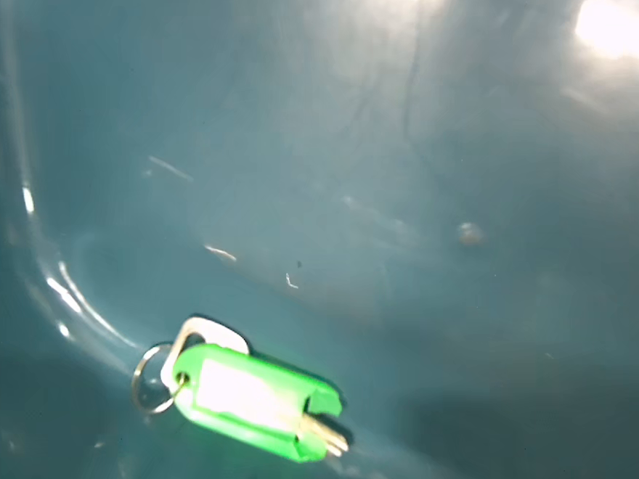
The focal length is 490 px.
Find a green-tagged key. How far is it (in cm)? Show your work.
Position in the image: (245, 397)
Opposite edges: (173, 371), (334, 430)
Size in the image = √((334 - 173)² + (430 - 371)²) = 171 px
Physical size ≈ 4.3 cm
Depth = focal length × physical size / size in the image = 490 × 4.3 / 171 = 12.3 cm
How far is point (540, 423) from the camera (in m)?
0.119
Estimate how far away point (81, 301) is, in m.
0.122
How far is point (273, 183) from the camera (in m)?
0.107
